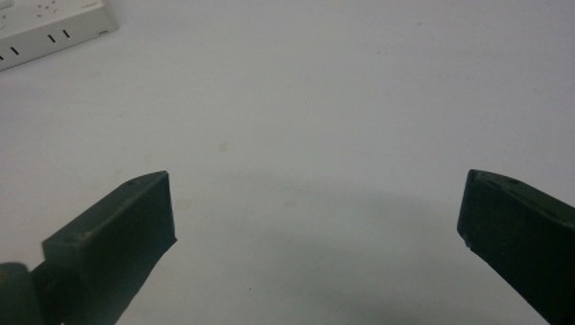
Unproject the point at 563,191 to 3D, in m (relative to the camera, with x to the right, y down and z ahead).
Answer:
(0.134, 0.014, 0.142)

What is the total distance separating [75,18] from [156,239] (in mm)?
291

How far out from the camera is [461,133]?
0.559ft

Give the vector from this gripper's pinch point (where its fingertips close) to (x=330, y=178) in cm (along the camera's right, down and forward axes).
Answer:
(1.5, 0.2, 4.9)

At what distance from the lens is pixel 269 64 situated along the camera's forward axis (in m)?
0.234

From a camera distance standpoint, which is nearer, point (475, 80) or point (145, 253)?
point (145, 253)

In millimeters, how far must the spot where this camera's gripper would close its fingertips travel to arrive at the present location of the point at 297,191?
47

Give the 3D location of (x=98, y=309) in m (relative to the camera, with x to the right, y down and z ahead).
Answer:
(-0.038, 0.030, 0.059)

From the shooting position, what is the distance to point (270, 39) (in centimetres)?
25.6

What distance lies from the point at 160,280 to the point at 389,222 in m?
0.112

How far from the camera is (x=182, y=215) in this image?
0.157 m

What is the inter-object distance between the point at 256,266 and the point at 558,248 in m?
0.108

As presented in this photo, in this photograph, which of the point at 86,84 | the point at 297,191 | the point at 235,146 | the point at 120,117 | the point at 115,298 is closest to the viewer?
the point at 115,298

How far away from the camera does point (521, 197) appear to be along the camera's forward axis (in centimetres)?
7.0

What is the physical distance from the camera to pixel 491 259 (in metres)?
0.080

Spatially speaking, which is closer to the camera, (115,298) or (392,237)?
(115,298)

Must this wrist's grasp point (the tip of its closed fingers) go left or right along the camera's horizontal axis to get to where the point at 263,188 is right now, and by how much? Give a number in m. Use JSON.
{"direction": "left", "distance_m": 0.022}

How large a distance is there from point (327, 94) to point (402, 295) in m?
0.133

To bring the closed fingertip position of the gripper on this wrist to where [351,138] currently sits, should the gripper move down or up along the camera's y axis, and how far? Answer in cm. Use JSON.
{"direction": "up", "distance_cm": 2.1}

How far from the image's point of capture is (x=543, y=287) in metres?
0.066

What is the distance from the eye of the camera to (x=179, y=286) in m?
0.135

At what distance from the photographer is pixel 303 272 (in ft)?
0.436

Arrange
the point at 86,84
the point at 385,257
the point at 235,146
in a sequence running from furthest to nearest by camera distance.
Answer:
the point at 86,84 → the point at 235,146 → the point at 385,257

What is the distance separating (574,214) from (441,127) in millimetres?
119

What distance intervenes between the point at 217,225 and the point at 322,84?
0.122 metres

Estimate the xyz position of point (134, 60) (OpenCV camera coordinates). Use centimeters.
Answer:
(-13.6, -9.2, 26.3)

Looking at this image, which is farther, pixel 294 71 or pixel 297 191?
pixel 294 71
